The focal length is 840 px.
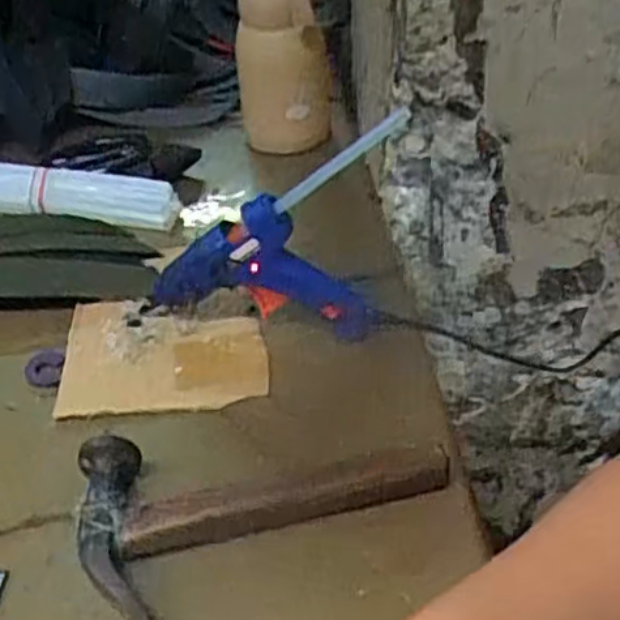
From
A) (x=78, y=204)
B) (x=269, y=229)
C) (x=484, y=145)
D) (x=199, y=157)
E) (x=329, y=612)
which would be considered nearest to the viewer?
(x=329, y=612)

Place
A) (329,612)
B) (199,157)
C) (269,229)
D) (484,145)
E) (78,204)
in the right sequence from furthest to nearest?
(199,157) > (78,204) > (484,145) > (269,229) > (329,612)

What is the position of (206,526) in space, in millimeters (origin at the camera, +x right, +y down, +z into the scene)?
(-51, 107, 409)

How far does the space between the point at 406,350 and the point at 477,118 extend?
0.507 feet

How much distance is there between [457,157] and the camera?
57.1cm

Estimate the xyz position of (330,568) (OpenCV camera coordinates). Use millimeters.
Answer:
(10, 125, 400)

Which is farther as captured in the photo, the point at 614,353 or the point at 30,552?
the point at 614,353

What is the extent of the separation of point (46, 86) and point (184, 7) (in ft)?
1.150

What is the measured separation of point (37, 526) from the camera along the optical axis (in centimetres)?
42.9

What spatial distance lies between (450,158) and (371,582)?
30.5cm

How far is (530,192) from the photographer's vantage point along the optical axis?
575 mm

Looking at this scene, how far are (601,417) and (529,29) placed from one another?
0.346 metres

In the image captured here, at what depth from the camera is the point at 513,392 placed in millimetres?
691

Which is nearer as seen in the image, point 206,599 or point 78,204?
point 206,599

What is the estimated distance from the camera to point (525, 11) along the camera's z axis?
502mm

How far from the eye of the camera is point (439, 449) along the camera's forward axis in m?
0.432

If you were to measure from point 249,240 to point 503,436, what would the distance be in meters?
0.333

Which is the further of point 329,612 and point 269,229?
point 269,229

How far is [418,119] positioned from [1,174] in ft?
1.115

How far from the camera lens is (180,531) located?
40.5cm

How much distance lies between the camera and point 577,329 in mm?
652

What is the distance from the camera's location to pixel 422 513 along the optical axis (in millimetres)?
421

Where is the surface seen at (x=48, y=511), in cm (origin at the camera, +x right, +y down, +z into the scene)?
(-14.1, 10.8, 44.1)
